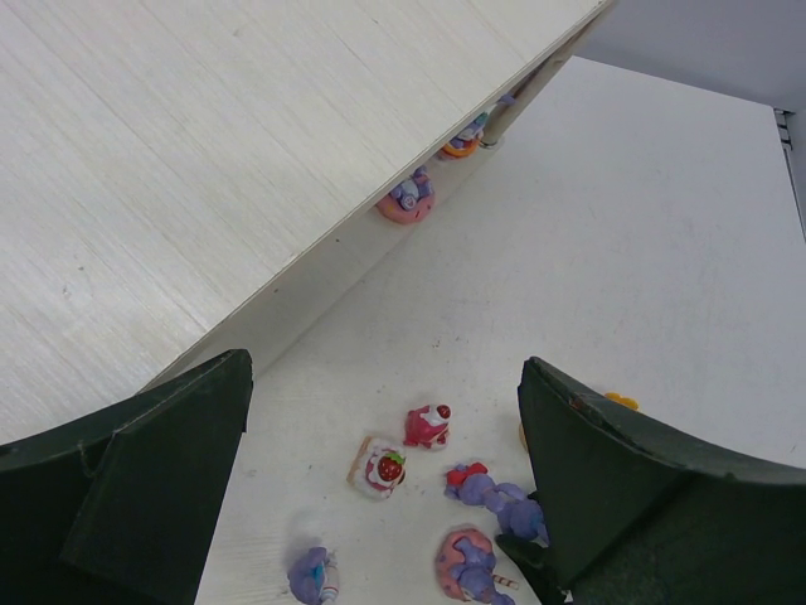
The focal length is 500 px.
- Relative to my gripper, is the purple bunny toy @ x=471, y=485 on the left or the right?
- right
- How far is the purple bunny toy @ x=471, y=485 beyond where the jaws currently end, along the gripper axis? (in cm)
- 8.3 cm
